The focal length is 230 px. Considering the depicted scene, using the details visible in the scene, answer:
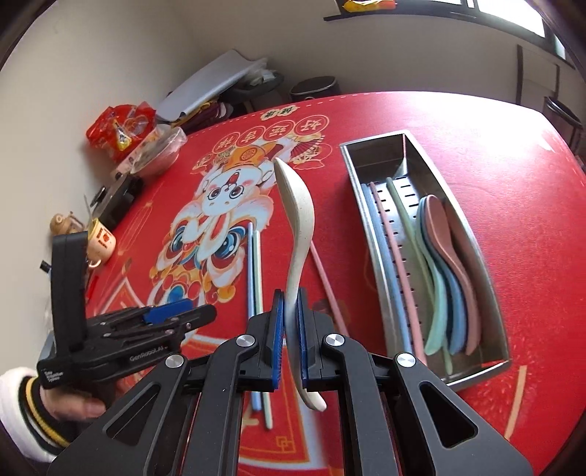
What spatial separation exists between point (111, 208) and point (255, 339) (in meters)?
0.669

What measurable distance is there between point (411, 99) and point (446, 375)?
0.473 m

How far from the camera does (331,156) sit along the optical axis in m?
0.321

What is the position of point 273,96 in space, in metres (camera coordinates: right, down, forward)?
(-0.092, -0.858, 1.121)

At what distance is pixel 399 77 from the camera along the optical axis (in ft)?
2.639

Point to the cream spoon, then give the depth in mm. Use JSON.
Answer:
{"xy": [296, 216], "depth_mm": 115}

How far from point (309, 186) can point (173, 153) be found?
0.453 m

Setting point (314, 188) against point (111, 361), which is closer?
point (111, 361)

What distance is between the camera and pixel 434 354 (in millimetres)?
141

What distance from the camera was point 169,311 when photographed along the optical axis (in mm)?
208

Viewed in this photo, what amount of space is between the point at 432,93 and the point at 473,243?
1.352 ft

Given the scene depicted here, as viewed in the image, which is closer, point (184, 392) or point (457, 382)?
point (184, 392)

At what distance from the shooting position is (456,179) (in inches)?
8.62

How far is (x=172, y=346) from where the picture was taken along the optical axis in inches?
5.14

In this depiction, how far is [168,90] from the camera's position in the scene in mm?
831

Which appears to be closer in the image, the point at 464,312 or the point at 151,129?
the point at 464,312

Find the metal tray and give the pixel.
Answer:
(487, 329)

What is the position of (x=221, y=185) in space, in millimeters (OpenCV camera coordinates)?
(-121, -104, 387)

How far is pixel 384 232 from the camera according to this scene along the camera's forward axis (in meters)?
0.220
